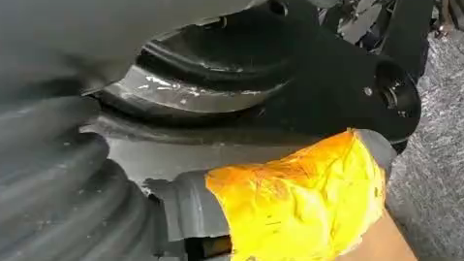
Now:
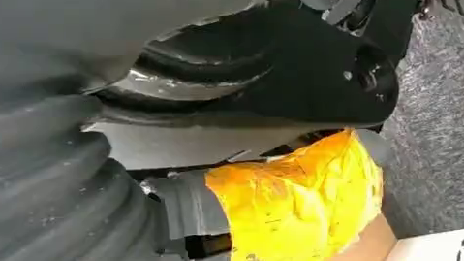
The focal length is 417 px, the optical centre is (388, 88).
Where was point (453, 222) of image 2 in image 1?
out of view
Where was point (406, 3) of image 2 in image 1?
[421, 21]
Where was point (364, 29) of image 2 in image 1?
[381, 48]
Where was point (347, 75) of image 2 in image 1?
[367, 91]
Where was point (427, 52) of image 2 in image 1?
[443, 76]
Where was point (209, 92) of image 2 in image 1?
[232, 102]
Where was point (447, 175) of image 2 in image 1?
out of view
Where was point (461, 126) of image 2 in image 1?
out of view
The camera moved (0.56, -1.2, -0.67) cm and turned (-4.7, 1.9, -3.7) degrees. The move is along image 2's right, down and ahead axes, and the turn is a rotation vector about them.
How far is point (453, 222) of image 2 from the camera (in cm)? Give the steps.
In image 1: out of view, so can't triangulate
Depth by eye ≈ 78.0 cm
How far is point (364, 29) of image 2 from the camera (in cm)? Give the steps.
In image 1: (381, 48)
Lens distortion: small
Corrected for the turn = (381, 48) rotated by (4.7, -1.9, 3.7) degrees = (371, 12)
Disparity in y = 12 - 29 = -17 px
Pixels from centre = 12 - 88 = -76 px
Depth = (focal length × move down - pixels from centre × move ahead) / disparity = (417 × (-1.2) - (-76) × (-0.67)) / (-17) = (-500.4 - 50.92) / (-17) = -551.32 / (-17) = 32.4 cm
